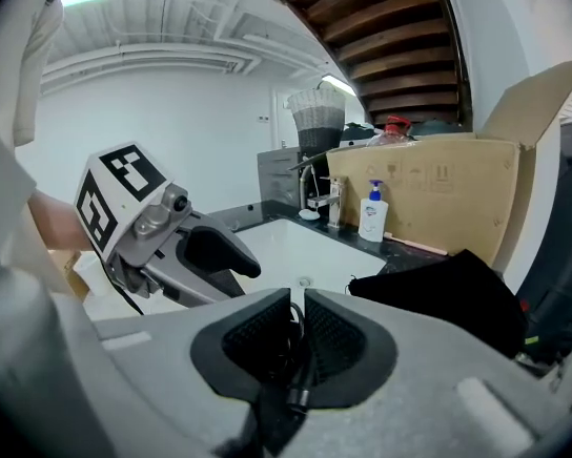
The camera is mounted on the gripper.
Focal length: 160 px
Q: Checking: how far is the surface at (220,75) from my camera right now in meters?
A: 1.63 m.
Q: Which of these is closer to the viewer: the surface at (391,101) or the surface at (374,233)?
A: The surface at (374,233).
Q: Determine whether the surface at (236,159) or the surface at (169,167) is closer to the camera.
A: The surface at (169,167).
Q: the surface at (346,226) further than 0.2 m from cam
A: Yes.
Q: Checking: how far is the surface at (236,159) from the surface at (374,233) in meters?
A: 2.38 m.
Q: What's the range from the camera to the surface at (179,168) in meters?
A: 1.85 m.
